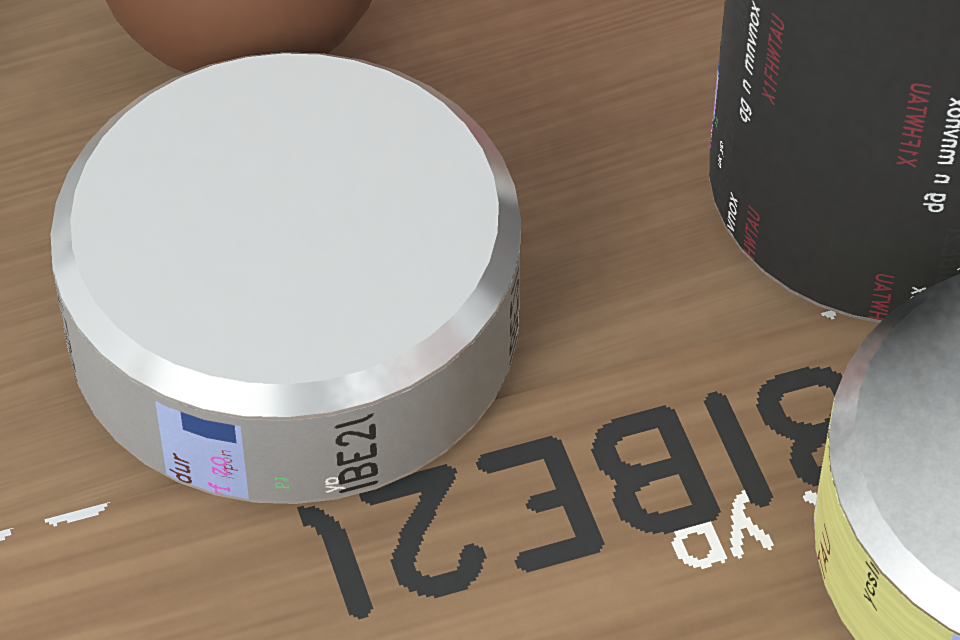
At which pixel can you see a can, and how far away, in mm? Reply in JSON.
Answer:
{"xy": [289, 276], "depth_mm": 497}

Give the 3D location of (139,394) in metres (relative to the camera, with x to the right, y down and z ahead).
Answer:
(-0.059, 0.013, 0.491)

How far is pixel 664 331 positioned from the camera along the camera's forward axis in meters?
0.535

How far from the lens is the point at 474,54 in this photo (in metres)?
0.578

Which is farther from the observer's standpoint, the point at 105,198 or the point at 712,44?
the point at 712,44

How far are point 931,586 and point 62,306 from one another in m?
0.161

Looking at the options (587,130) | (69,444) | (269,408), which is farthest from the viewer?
(587,130)

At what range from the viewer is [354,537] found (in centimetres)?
50.6

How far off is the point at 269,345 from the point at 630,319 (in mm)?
82

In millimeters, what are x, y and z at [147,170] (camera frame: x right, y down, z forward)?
(-60, -27, 512)

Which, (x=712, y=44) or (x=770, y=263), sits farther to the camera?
(x=712, y=44)

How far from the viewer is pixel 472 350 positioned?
19.53 inches

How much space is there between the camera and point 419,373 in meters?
0.488

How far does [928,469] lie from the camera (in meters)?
0.472

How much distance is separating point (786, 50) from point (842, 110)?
0.014 metres

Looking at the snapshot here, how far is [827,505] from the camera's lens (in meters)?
0.484

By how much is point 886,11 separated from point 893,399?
66mm

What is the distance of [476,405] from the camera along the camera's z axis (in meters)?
0.511
